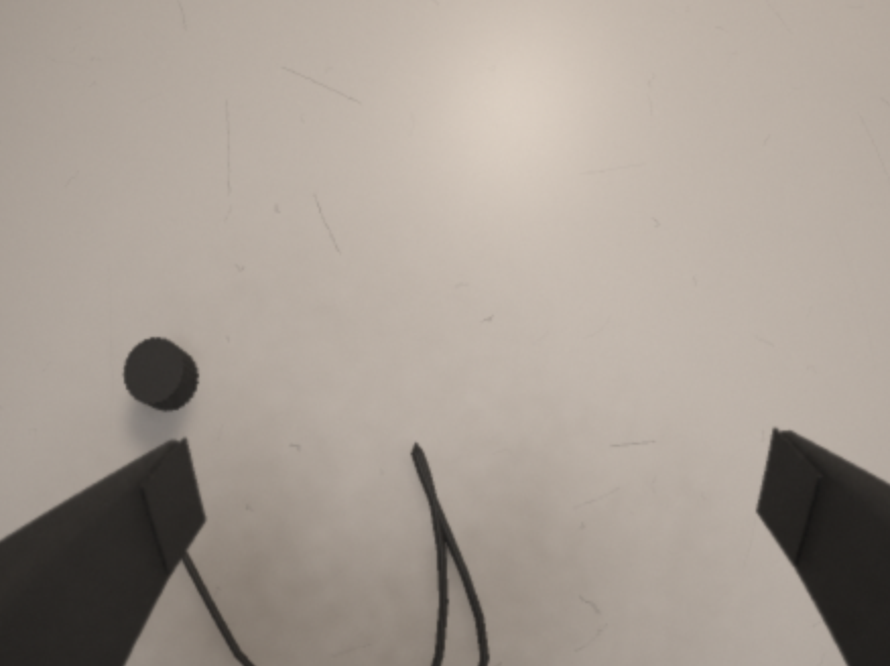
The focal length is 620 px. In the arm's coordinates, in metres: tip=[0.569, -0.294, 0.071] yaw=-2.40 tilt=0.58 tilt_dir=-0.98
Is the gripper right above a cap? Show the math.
Cap: pixel (161, 374)
Going straight down, the gripper lands at: (453, 495)
Error right in the image ≈ -0.091 m
Error up in the image ≈ 0.034 m
Image right, in the arm's axes = (cos(yaw), sin(yaw)) = (cos(-2.40), sin(-2.40)) = (-0.737, -0.675)
Image up, in the arm's axes = (-sin(yaw), cos(yaw)) = (0.675, -0.737)
Move = error right * image right + error up * image up = -0.091 * (-0.737, -0.675) + 0.034 * (0.675, -0.737) = (0.090, 0.036) m
Goal = tip + move = (0.569, -0.294) + (0.090, 0.036) = (0.659, -0.258) m
Length of the move = sqrt(0.090^2 + 0.036^2) = 0.097 m
Lined up (within 0.02 m)? 0.097 >= 0.02, so no
